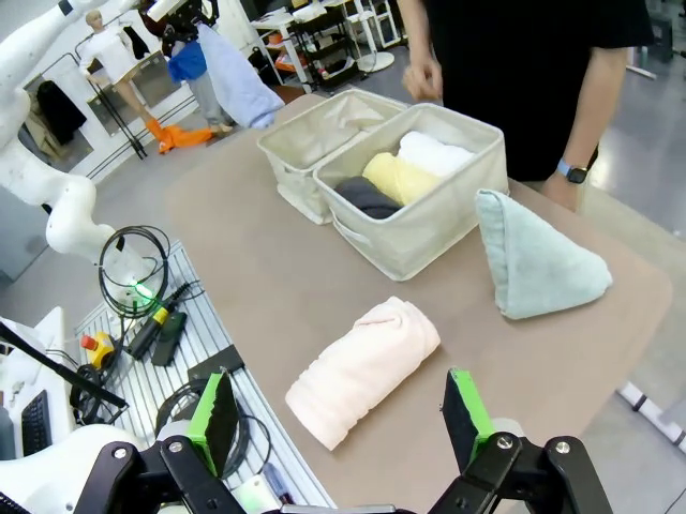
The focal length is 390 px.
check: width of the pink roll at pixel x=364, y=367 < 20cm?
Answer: Yes.
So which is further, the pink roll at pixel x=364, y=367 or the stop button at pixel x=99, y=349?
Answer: The stop button.
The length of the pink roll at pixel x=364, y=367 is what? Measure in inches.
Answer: 8.5in.
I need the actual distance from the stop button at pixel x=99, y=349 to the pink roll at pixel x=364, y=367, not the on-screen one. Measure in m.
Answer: 0.807m.
